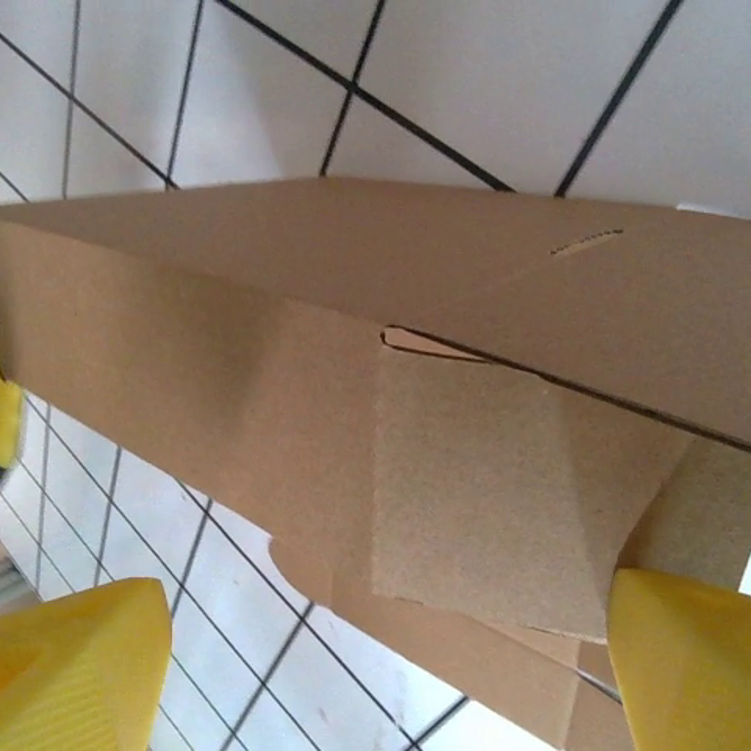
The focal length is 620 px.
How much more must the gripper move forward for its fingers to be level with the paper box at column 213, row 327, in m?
0.044 m along the approach axis.
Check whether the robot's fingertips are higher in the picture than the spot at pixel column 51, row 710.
Yes.
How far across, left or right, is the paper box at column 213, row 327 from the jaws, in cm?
3.3 cm left or so.
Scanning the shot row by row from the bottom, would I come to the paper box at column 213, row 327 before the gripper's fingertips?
No.
